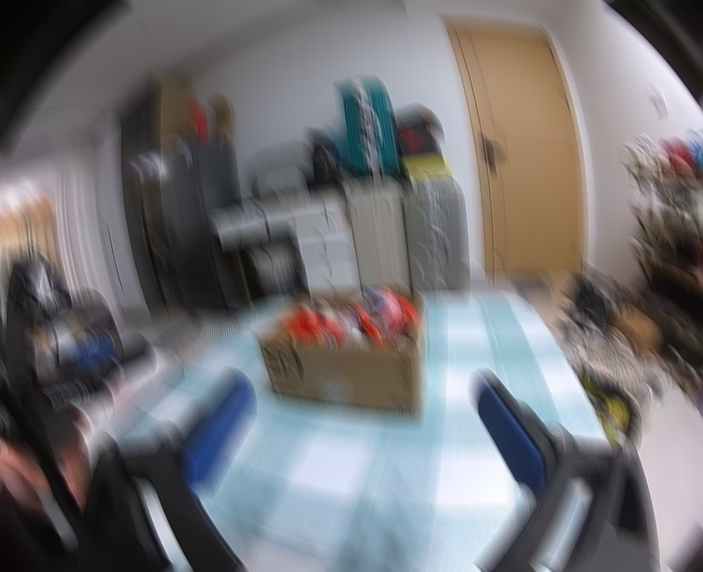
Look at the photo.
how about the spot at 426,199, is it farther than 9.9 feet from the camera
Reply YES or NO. NO
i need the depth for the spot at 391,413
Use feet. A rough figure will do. Looks like 1 foot.
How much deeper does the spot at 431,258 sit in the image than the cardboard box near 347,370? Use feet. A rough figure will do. My estimate is 4 feet.
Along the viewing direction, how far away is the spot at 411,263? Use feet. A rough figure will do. It's roughly 5 feet from the lens.
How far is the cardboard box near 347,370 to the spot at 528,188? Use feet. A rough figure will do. Straight line: 7 feet.
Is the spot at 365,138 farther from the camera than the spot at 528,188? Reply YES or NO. NO
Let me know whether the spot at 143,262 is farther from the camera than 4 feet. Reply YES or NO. YES
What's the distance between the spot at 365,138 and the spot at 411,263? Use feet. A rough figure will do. Close to 3 feet.
